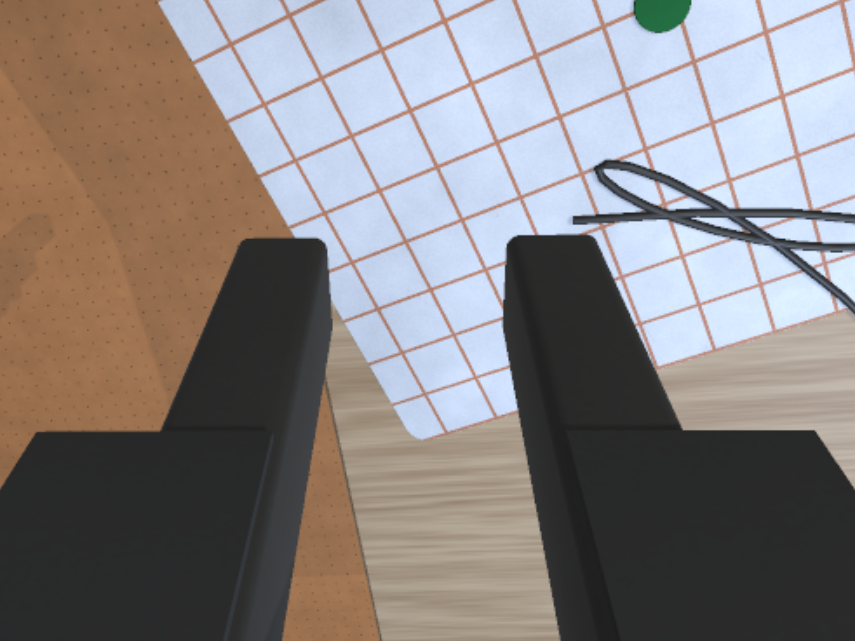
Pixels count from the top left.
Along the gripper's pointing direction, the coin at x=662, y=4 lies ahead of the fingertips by 194 mm.
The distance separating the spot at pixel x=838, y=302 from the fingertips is 290 mm.
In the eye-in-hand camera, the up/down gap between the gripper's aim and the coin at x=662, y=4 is 7 mm up.
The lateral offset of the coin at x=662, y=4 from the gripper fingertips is 89 mm to the right.
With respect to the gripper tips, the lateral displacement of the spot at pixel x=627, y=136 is 85 mm to the right.
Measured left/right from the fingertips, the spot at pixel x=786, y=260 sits 157 mm to the right.
